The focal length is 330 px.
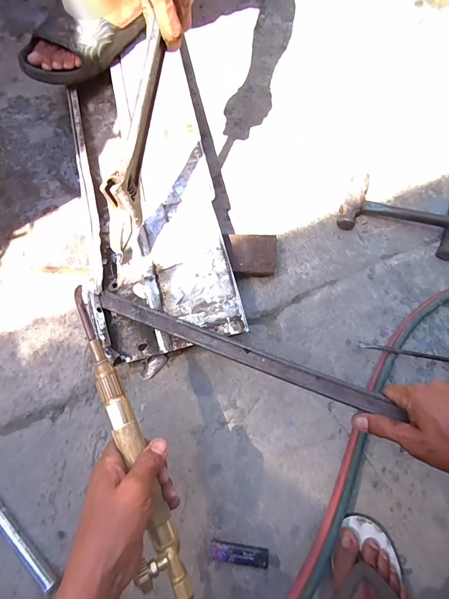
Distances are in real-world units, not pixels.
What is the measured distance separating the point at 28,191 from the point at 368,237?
621 millimetres

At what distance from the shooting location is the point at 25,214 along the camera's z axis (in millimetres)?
588

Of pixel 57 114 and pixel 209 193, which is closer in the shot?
pixel 209 193

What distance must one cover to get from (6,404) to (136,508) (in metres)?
0.33

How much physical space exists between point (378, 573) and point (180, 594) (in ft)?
0.92

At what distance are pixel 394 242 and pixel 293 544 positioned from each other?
503mm

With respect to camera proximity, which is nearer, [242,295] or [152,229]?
[152,229]

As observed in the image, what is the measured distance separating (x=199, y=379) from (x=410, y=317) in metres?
0.35

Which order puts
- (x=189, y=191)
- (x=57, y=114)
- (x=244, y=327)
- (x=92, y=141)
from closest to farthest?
1. (x=244, y=327)
2. (x=189, y=191)
3. (x=92, y=141)
4. (x=57, y=114)

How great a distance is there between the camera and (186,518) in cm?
47.0

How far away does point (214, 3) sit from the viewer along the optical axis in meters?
0.73

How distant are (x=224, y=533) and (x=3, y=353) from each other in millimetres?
432

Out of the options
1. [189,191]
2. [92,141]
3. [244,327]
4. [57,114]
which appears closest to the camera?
[244,327]

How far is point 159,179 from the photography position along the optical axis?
0.53 m

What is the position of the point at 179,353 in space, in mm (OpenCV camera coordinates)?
(-71, 85, 526)

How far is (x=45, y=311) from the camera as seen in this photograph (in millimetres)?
542

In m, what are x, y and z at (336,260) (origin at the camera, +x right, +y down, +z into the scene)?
(0.193, -0.068, 0.573)

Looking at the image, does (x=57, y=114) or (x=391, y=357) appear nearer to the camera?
(x=391, y=357)

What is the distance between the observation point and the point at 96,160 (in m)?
0.57

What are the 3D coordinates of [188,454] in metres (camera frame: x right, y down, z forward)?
(-0.054, 0.231, 0.493)

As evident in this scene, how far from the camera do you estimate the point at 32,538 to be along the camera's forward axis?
17.88 inches

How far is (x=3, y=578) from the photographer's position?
1.454 feet

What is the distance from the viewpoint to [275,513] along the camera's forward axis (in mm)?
477
